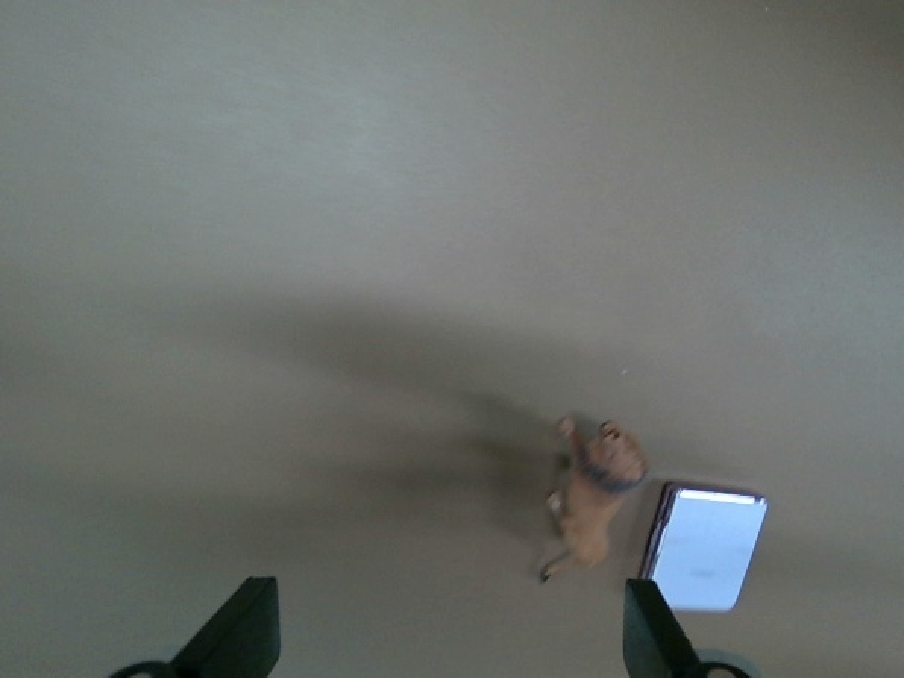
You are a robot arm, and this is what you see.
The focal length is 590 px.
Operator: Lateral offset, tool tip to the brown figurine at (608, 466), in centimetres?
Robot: In the left-right direction, the brown figurine at (608, 466) is displaced from the claw by 7.3 cm right.
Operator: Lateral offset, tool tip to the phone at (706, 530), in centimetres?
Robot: In the left-right direction, the phone at (706, 530) is displaced from the claw by 15.7 cm right.
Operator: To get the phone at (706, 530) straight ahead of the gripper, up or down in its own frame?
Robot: In the end effector's frame, the vertical direction toward the phone at (706, 530) is down.
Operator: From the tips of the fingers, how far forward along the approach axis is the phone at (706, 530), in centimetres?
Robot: Along the tool axis, the phone at (706, 530) sits beyond the tool tip by 23.0 cm.
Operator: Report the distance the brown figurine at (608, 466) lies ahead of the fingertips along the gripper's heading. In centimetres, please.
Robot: Looking down the gripper's axis, the fingertips are behind the brown figurine at (608, 466) by 14.7 cm.
